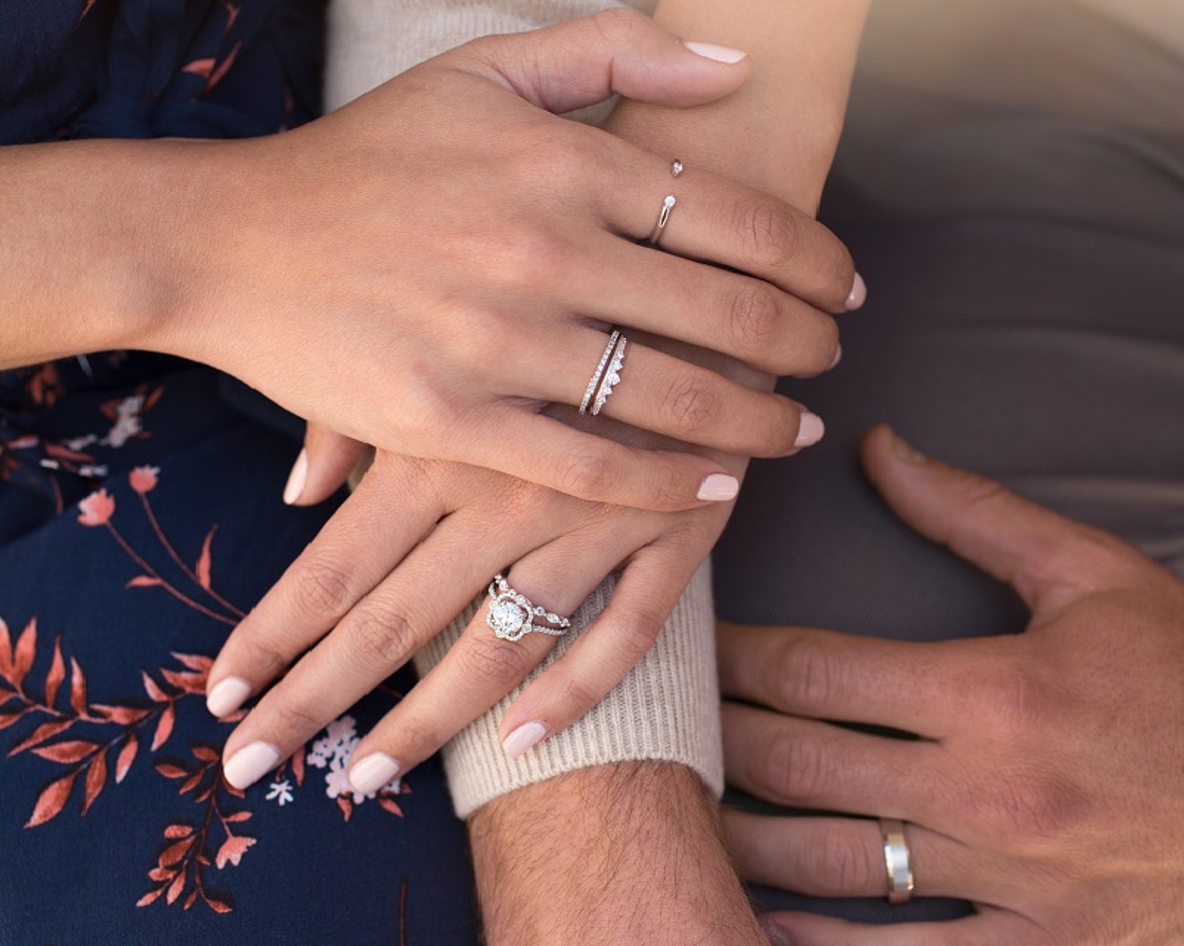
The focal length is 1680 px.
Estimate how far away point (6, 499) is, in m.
0.46
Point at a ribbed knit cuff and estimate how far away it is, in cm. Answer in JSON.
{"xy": [619, 719], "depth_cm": 42.1}
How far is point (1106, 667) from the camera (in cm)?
44.8
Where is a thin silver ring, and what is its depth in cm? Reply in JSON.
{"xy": [896, 861], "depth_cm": 44.4}
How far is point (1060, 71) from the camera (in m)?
0.52
